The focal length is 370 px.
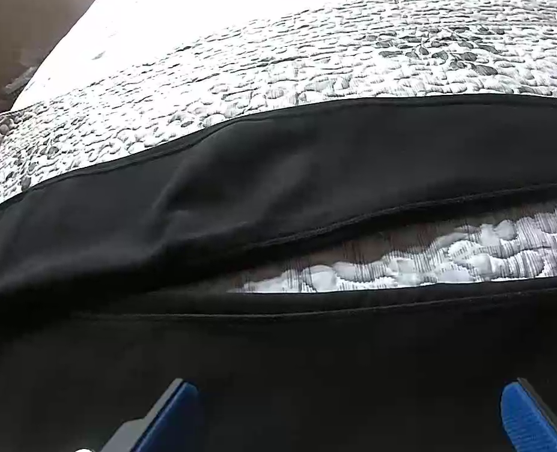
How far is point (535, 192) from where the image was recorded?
220 mm

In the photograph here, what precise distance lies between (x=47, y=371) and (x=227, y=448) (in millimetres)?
181

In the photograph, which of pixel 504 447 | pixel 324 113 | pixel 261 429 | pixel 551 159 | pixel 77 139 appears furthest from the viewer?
pixel 77 139

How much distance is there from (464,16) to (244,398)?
1.745 feet

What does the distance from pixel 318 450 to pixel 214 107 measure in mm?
348

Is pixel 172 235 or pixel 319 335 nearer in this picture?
pixel 319 335

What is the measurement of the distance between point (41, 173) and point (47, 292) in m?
0.25

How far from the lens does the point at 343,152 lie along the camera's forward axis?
283 mm

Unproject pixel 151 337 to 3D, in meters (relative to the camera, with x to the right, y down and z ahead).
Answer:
(-0.094, 0.076, 0.246)

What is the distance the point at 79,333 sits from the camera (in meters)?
0.27

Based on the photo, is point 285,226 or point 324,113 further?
point 324,113

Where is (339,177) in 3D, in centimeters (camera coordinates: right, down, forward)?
(4.4, -3.6, 27.0)

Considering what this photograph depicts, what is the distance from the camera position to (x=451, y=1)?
451 mm

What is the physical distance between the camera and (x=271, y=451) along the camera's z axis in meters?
0.18

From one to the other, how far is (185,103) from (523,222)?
1.247ft

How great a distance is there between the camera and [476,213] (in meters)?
0.23

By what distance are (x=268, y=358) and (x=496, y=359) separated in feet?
0.45

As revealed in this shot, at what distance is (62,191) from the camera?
0.38 m

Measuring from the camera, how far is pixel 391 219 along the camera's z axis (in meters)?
0.24

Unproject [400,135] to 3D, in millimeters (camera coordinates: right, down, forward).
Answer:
(94, -75, 279)

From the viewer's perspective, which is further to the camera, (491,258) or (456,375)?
(491,258)

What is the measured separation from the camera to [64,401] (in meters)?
0.24

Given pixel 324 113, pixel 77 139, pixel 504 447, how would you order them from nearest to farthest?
pixel 504 447 → pixel 324 113 → pixel 77 139
